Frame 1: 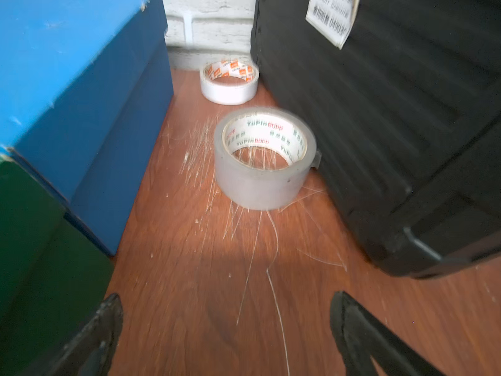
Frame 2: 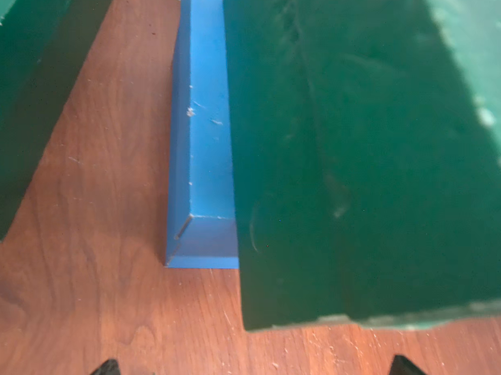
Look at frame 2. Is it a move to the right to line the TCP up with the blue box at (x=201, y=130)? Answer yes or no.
No
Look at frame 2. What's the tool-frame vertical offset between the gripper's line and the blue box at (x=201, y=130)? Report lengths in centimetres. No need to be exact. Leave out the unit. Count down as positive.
-5
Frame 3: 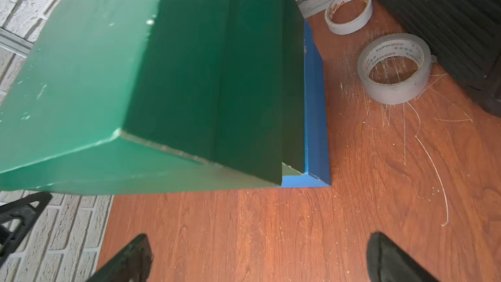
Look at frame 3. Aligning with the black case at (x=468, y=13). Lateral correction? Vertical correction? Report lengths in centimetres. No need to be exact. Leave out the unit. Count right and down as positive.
20, -8
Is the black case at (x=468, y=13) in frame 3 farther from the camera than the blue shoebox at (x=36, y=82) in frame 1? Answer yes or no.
Yes
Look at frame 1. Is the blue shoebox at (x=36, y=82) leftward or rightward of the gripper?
left
